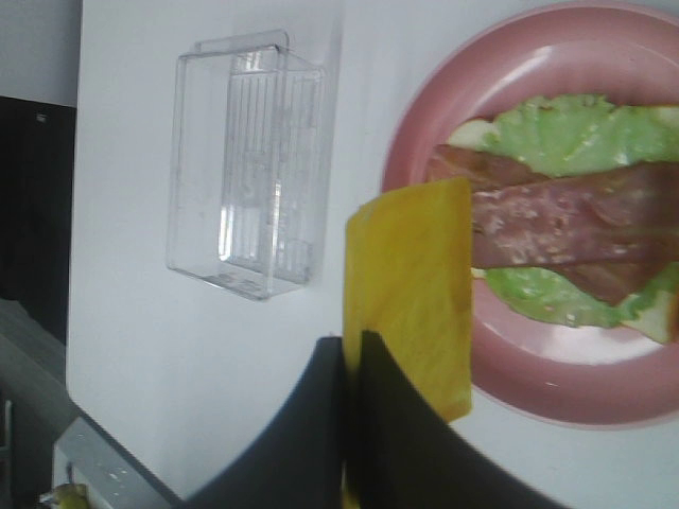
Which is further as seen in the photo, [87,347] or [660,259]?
[87,347]

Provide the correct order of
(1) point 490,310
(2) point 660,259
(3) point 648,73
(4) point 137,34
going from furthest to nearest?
1. (4) point 137,34
2. (1) point 490,310
3. (3) point 648,73
4. (2) point 660,259

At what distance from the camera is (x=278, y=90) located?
43.7 cm

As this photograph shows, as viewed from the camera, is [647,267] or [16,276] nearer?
[647,267]

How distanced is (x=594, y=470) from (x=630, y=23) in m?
0.225

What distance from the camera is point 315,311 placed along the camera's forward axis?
0.416 meters

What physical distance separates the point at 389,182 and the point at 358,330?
8.81 inches

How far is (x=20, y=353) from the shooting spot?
2.676 meters

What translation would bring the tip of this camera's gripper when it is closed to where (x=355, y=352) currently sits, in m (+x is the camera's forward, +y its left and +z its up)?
(-0.014, -0.003, 0.008)

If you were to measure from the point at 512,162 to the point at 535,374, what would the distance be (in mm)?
116

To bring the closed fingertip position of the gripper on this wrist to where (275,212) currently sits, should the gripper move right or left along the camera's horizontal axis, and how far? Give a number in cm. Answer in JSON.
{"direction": "left", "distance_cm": 5.3}

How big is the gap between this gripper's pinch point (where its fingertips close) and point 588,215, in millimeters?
183

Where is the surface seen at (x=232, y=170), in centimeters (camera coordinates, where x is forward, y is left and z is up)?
(48.0, 9.6, 5.9)

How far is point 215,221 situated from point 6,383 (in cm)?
293.1

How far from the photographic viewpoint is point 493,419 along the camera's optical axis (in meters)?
0.319

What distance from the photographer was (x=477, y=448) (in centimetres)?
32.5

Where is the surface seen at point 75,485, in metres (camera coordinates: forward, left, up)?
(1.095, 0.539, -0.512)

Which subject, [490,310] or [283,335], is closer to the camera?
[490,310]

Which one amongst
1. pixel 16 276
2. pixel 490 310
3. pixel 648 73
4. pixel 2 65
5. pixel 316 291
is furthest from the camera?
pixel 16 276

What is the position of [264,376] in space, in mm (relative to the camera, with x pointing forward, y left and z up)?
(457, 64, -122)

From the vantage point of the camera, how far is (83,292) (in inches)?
27.07

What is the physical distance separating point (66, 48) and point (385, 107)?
1.716 ft

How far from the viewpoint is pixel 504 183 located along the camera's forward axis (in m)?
0.283

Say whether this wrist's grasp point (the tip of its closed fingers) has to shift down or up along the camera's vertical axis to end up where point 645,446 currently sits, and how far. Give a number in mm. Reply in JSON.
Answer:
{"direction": "down", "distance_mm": 74}

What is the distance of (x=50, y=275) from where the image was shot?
1040 millimetres

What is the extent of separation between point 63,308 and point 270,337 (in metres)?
0.729

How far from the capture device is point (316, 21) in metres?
0.412
